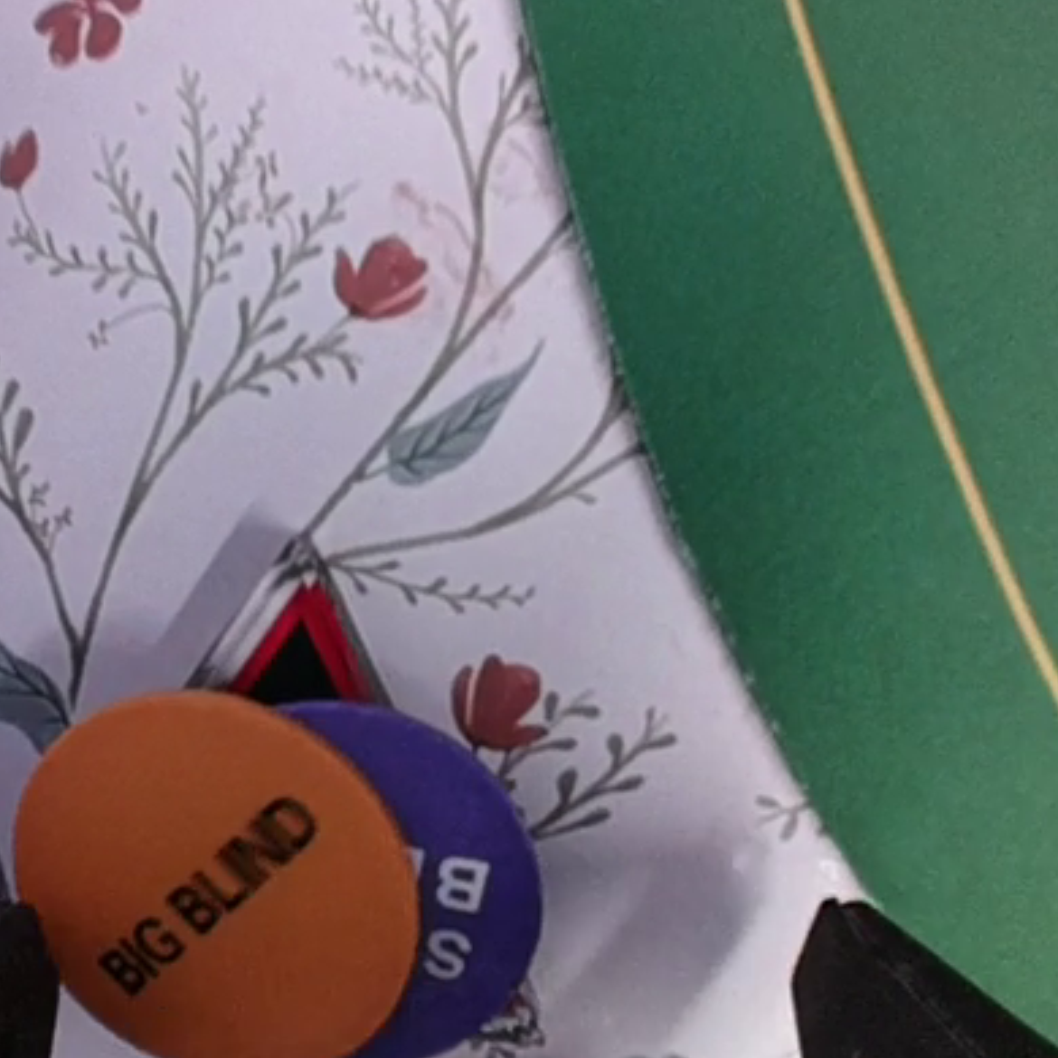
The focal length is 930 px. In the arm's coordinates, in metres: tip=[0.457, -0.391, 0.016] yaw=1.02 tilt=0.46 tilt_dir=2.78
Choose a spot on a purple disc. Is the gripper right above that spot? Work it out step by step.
Purple disc: pixel (478, 885)
Going straight down, the gripper lands at: (424, 963)
Offset right in the image ≈ 0.006 m
Offset up in the image ≈ 0.009 m
Image right, in the arm's axes = (cos(yaw), sin(yaw)) = (cos(1.02), sin(1.02)) = (0.523, 0.852)
Image up, in the arm's axes = (-sin(yaw), cos(yaw)) = (-0.852, 0.523)
Move = offset right * image right + offset up * image up = 0.006 * (0.523, 0.852) + 0.009 * (-0.852, 0.523) = (-0.005, 0.010) m
Goal = tip + move = (0.457, -0.391) + (-0.005, 0.010) = (0.452, -0.381) m
Distance to move = sqrt((-0.005)^2 + 0.010^2) = 0.011 m
Lined up (within 0.02 m)? 0.011 < 0.02, so yes
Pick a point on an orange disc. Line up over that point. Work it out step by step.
Orange disc: pixel (215, 872)
Going straight down, the gripper lands at: (424, 963)
Offset right in the image ≈ -0.022 m
Offset up in the image ≈ 0.011 m
Image right, in the arm's axes = (cos(yaw), sin(yaw)) = (cos(1.02), sin(1.02)) = (0.523, 0.852)
Image up, in the arm's axes = (-sin(yaw), cos(yaw)) = (-0.852, 0.523)
Move = offset right * image right + offset up * image up = -0.022 * (0.523, 0.852) + 0.011 * (-0.852, 0.523) = (-0.021, -0.013) m
Goal = tip + move = (0.457, -0.391) + (-0.021, -0.013) = (0.436, -0.404) m
Distance to move = sqrt((-0.021)^2 + (-0.013)^2) = 0.025 m
Lined up to begin with (within 0.02 m)? 0.025 >= 0.02, so no
